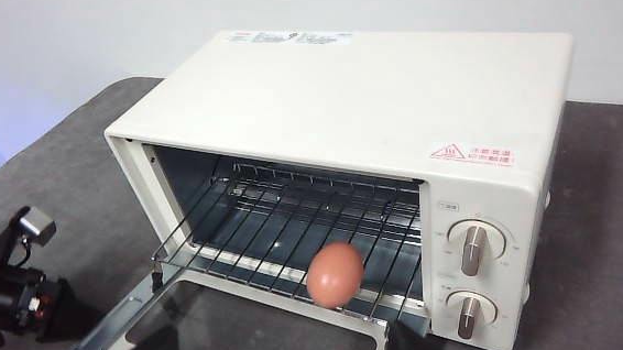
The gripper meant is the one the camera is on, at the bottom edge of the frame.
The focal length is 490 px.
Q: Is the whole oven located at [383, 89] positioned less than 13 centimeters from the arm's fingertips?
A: Nope.
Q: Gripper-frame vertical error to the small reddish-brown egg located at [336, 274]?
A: 11.9 centimeters down.
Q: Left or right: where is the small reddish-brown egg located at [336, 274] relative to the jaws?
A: Right.
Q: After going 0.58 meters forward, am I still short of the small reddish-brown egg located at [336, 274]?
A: Nope.
